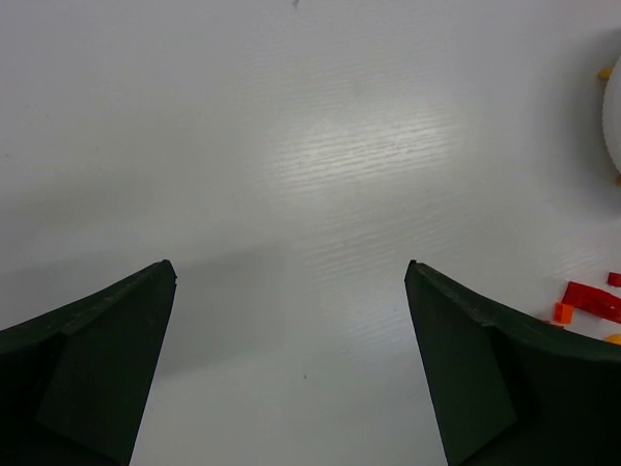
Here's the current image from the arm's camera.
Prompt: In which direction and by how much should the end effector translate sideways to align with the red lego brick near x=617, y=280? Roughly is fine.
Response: Right 0.27 m

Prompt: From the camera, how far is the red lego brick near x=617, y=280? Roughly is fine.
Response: Approximately 0.34 m

